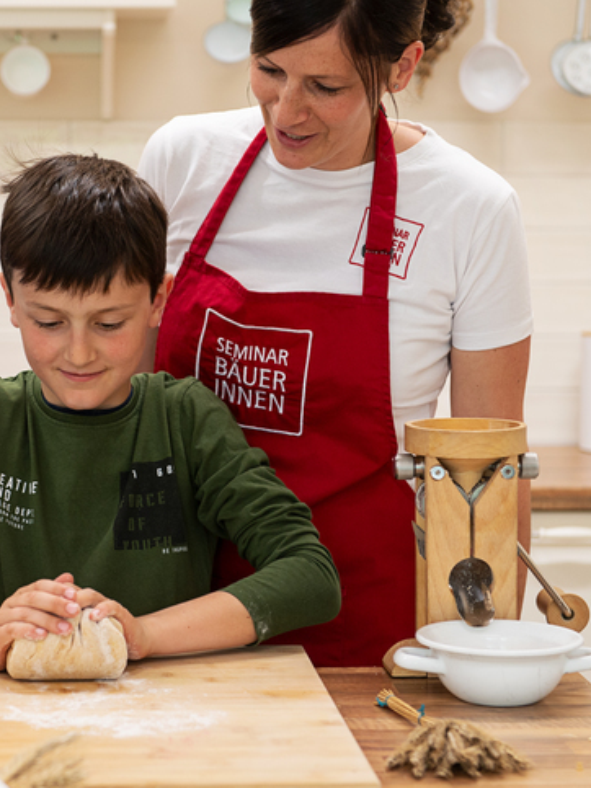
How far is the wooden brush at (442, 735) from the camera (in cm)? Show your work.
Edges: (375, 702), (527, 766)
True size across the line of sight: about 12.1 cm
Apparent size = sqrt((527 - 375)^2 + (766 - 702)^2) = 165 px
Focal length: about 1160 px
Depth = focal length * true size / apparent size = 1160 * 12.1 / 165 = 85.1 cm
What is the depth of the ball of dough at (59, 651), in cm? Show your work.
Edges: (7, 656), (127, 654)
True size across the line of sight: about 10.3 cm
Apparent size = sqrt((127 - 7)^2 + (656 - 654)^2) = 120 px
Depth = focal length * true size / apparent size = 1160 * 10.3 / 120 = 99.6 cm
